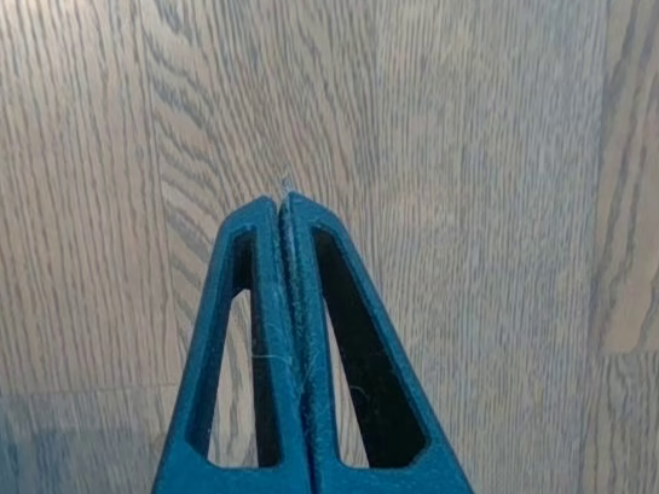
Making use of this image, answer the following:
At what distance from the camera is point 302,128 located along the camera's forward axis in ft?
1.433

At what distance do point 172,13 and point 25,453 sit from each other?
0.289 metres

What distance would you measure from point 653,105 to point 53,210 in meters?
0.339

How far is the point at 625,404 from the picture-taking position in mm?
508

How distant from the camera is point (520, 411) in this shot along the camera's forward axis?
501 millimetres

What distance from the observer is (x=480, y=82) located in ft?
1.443

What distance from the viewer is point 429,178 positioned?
0.453 m

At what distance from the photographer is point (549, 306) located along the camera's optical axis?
483 millimetres

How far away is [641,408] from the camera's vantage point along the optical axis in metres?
0.511

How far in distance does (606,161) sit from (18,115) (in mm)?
329

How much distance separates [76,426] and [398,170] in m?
0.253

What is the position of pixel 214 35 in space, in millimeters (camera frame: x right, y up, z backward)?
(-63, 114, -418)

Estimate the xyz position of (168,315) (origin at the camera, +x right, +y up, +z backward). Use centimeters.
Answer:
(-9.7, -4.2, -46.2)

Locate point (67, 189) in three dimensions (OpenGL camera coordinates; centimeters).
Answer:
(-15.1, 3.3, -43.3)

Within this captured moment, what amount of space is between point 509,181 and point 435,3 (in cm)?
10.8

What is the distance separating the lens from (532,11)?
43.3cm

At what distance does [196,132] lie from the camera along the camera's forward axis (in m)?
0.432

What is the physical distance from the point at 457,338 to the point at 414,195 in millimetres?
94
